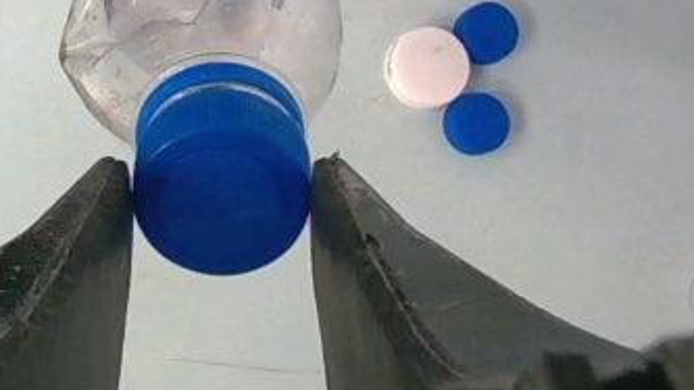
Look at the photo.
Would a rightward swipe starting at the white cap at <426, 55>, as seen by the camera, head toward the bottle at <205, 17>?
no
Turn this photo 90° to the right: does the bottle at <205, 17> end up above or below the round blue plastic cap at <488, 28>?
above
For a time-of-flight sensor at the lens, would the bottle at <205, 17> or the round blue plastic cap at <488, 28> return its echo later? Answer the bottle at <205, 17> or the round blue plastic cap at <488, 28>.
the round blue plastic cap
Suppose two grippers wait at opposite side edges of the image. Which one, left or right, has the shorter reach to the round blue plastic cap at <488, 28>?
right
